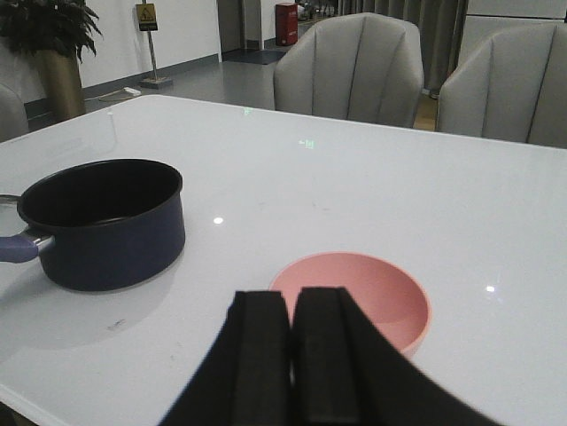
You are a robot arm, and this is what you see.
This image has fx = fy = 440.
How far is point (195, 261) from where the picture was taken in cm? Tell me briefly.

Its depth is about 51.2 cm.

What's the straight distance from point (529, 131) over to point (49, 358) in cm? Tell me briefly.

Straight line: 124.9 cm.

For point (82, 142) and point (529, 131), which is farther from the camera? Tell me briefly.

The farther one is point (529, 131).

